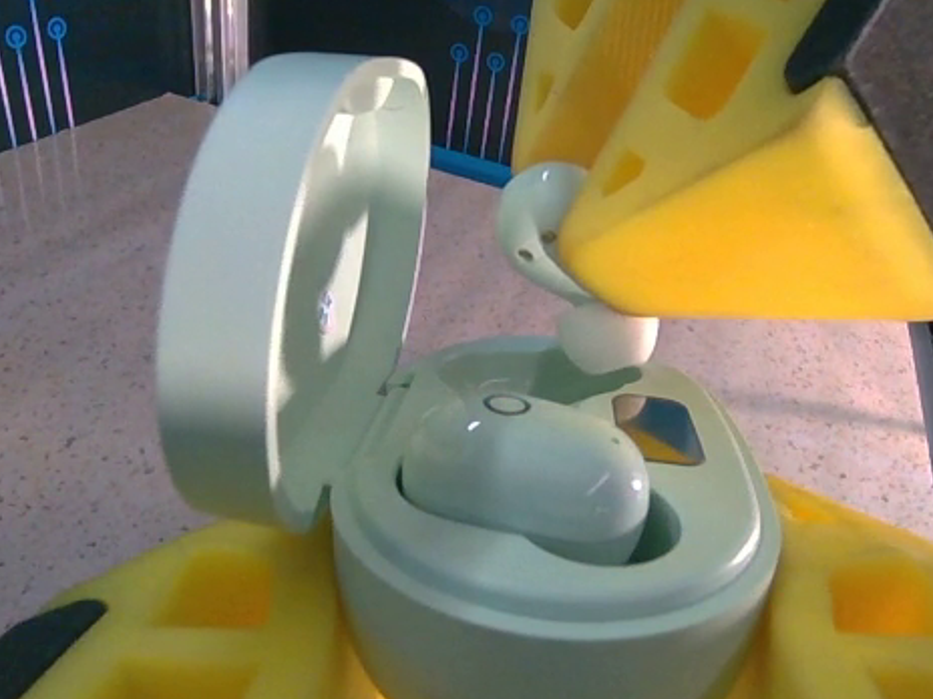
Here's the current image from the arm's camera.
(1) If this photo were flipped left to right, which half would the part of the charging case located at (298, 139) appear in, left or right?
Solution: Right.
(2) Would someone who claims the charging case located at (298, 139) lies right of the image centre be mistaken?
Solution: Yes.
